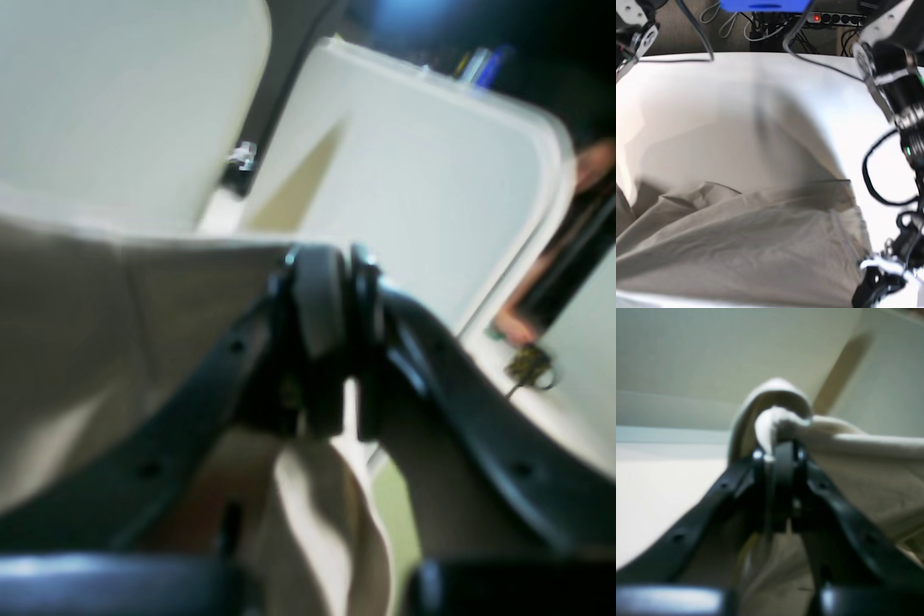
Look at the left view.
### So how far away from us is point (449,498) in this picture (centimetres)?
6.9

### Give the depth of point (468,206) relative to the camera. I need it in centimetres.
37.2

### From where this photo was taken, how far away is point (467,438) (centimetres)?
6.1

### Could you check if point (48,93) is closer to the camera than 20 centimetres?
No

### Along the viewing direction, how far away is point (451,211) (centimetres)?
38.8

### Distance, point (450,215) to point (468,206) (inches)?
0.7

